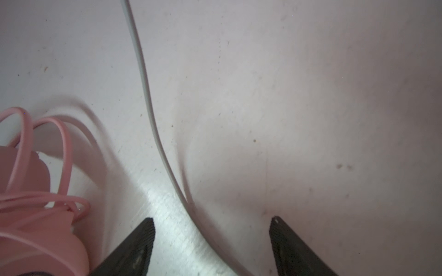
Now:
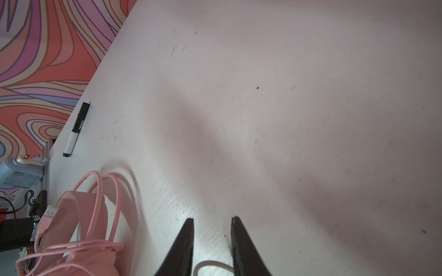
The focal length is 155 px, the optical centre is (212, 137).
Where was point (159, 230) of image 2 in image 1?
[146, 167]
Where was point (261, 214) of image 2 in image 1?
[304, 99]
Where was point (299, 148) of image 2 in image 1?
[346, 9]
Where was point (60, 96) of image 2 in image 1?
out of view
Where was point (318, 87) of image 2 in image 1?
out of view
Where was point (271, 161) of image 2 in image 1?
[308, 35]
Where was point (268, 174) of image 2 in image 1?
[306, 51]
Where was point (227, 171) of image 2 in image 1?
[246, 63]
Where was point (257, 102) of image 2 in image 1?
out of view
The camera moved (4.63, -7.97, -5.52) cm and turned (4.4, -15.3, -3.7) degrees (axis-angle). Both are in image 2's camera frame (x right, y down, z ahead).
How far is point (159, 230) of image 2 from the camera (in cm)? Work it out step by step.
Match in image 1: (146, 167)
Lens distortion: small, but non-square pixels can throw off triangulation
Depth by eye ≈ 20.1 cm
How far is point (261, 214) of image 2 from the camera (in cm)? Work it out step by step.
Match in image 1: (304, 99)
Lens distortion: small, but non-square pixels can throw off triangulation
Depth by eye ≈ 14.4 cm
